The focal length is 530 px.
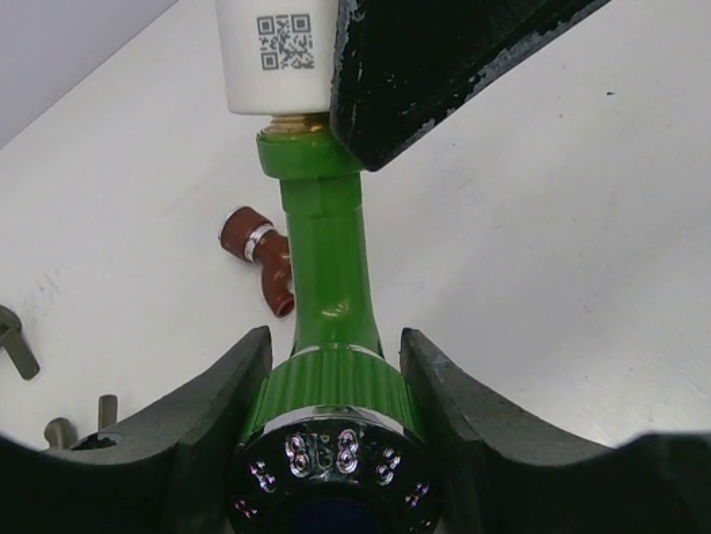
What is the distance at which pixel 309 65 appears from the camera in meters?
0.100

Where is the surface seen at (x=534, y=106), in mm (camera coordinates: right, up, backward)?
(131, 118, -395)

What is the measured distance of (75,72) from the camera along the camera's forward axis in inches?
23.12

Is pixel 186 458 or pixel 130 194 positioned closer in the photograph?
pixel 186 458

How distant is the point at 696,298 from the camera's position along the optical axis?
30.6cm

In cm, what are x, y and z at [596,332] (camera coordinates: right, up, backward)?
(14.2, -3.9, -31.4)

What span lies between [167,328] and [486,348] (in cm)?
24.3

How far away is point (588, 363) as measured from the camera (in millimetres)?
308

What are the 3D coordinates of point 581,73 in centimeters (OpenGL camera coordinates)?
(16.6, 14.2, -39.4)

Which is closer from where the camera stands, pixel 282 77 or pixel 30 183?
pixel 282 77

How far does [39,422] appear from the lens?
412 mm

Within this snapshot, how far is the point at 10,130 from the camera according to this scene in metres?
0.584

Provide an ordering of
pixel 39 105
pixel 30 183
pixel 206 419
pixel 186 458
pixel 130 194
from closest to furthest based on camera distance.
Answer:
pixel 186 458 < pixel 206 419 < pixel 130 194 < pixel 30 183 < pixel 39 105

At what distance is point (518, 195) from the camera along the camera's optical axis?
368mm

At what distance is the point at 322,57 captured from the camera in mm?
100

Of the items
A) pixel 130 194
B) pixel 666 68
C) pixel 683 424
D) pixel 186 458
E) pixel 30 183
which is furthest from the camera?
pixel 30 183

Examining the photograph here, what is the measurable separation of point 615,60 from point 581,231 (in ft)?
0.467

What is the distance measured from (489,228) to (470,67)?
0.937 ft

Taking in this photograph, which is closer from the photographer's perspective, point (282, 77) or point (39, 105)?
point (282, 77)

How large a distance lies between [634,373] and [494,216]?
0.431 feet

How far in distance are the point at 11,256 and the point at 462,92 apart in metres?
0.545

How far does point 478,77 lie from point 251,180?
1.242 feet

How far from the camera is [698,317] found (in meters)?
0.301
